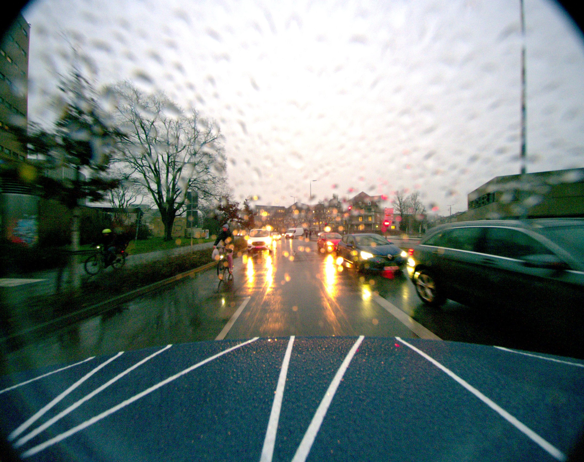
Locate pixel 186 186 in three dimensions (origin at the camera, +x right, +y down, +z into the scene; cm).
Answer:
(-1266, -556, 2442)

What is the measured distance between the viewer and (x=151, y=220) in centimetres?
3414

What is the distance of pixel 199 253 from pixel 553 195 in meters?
35.0

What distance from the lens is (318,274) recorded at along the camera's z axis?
814 cm

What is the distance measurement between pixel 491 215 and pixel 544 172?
6.10 m

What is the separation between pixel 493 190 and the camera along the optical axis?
2496 centimetres

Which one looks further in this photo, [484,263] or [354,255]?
[354,255]

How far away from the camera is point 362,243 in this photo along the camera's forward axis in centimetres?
1007

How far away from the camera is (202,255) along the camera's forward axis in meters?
12.2

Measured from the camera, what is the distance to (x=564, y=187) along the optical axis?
21360mm

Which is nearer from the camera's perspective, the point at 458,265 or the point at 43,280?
the point at 458,265

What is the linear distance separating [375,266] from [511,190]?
92.1ft

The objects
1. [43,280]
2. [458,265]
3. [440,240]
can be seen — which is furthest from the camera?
[43,280]

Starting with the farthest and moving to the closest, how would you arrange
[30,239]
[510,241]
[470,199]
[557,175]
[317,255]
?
[470,199] > [557,175] > [317,255] > [30,239] > [510,241]

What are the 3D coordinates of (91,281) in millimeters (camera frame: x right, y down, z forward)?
(-5545, 1312, 5642)

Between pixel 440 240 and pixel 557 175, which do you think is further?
pixel 557 175

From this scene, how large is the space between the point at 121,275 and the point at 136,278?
425 mm

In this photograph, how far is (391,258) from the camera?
22.7 feet

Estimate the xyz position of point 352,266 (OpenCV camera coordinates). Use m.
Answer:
(2.35, 1.28, 8.03)

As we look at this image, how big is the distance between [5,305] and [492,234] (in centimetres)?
828

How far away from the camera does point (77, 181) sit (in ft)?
16.3

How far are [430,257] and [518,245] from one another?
156 cm

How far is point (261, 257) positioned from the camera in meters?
16.3
